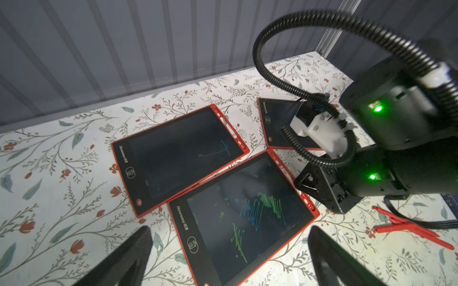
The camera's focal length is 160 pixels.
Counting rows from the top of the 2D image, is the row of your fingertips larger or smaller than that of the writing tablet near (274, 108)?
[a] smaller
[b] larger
b
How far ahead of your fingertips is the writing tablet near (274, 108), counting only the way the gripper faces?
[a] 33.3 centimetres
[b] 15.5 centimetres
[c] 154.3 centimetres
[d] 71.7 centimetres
a
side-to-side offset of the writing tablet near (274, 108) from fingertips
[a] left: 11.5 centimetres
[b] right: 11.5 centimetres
b
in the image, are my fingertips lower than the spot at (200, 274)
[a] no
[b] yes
a
